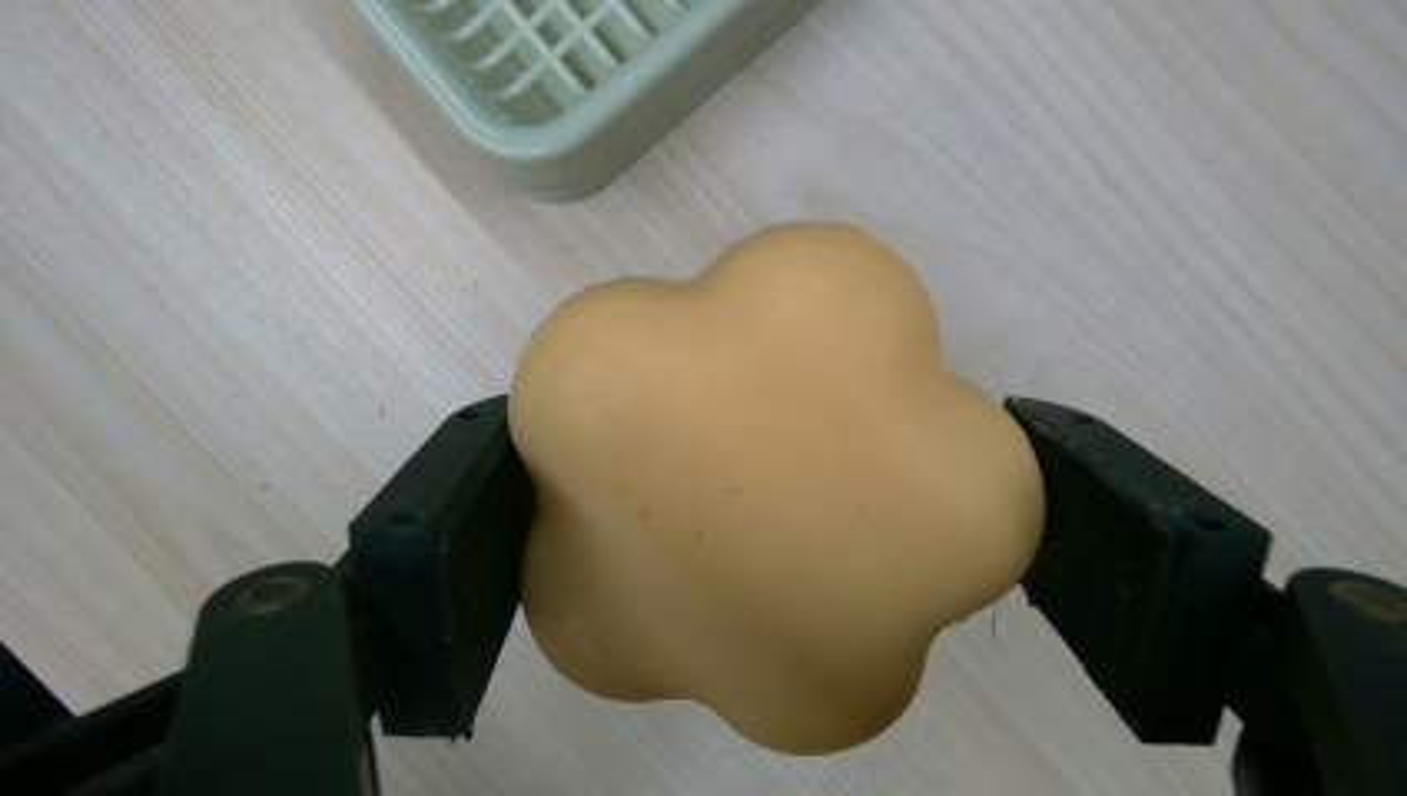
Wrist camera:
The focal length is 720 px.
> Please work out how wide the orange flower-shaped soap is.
5.5 cm
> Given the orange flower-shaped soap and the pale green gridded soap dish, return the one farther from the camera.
the pale green gridded soap dish
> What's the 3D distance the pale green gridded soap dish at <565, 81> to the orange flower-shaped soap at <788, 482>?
13.3 cm
